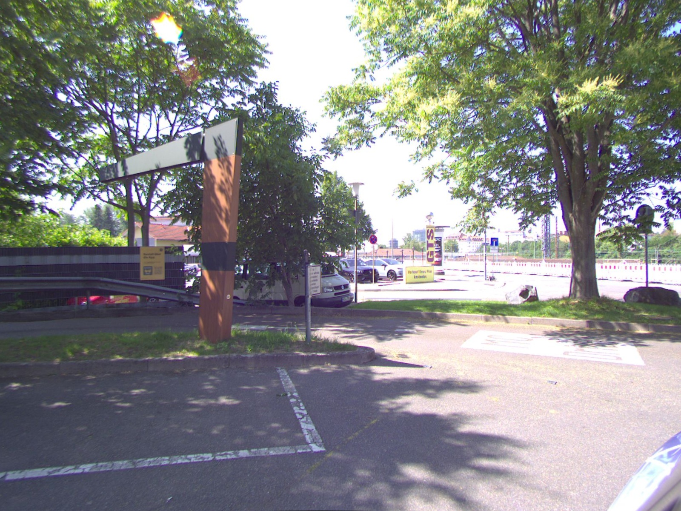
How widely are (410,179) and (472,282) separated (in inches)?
591

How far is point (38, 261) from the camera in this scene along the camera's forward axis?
968 centimetres

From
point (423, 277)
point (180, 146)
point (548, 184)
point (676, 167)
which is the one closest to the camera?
point (180, 146)

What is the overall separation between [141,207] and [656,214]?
13631 mm

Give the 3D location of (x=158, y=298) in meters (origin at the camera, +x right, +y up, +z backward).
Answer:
(-4.60, -1.05, -10.50)

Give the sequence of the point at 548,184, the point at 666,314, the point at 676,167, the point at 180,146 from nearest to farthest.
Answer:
the point at 180,146, the point at 666,314, the point at 676,167, the point at 548,184

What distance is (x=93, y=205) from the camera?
1081cm

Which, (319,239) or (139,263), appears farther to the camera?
(319,239)

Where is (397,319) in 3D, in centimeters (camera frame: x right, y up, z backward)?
(127, -138, -953)

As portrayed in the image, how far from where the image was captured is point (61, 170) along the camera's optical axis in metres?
12.9

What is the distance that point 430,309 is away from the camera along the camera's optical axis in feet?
33.4

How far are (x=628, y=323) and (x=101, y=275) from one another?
11.8m

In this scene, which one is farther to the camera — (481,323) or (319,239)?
(319,239)

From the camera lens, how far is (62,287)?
9596 millimetres

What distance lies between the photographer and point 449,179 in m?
14.8

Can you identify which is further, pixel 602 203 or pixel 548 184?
pixel 548 184

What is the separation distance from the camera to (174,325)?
8.52 meters

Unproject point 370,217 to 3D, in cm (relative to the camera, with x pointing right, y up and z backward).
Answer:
(545, 685, -7940)

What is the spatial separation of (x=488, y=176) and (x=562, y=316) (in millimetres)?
6163

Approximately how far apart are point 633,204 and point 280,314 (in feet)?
29.8

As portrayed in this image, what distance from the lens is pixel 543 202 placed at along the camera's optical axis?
12989 millimetres

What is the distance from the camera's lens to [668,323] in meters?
8.28

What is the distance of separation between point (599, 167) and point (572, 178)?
69 cm
